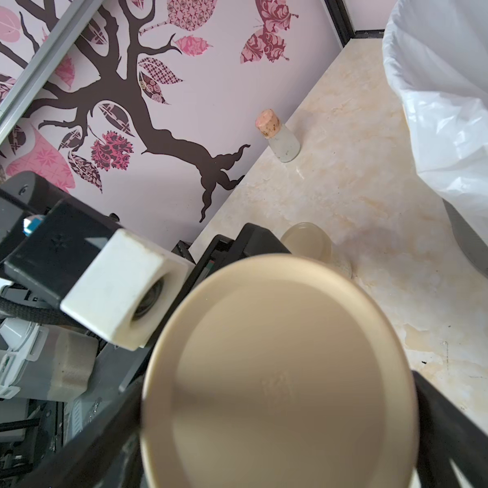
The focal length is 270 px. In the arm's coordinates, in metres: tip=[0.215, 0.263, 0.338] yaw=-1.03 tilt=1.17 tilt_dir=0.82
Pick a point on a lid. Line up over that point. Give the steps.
Lid: pixel (280, 387)
Spot straight below the gripper: (279, 390)
Gap right in the picture ≈ 0.008 m
Gap up in the picture ≈ -0.002 m
Picture right, in the arm's axes = (cos(yaw), sin(yaw)) = (cos(-1.03), sin(-1.03)) = (0.515, -0.857)
Picture up, in the arm's axes = (-sin(yaw), cos(yaw)) = (0.857, 0.515)
Move = gap right * picture right + gap up * picture up = 0.008 * (0.515, -0.857) + (-0.002) * (0.857, 0.515) = (0.002, -0.008) m
Goal = tip + move = (0.215, 0.263) + (0.002, -0.008) = (0.217, 0.255) m
Distance to move = sqrt(0.002^2 + (-0.008)^2) = 0.008 m
Lined up already (within 0.02 m)? 0.008 < 0.02, so yes
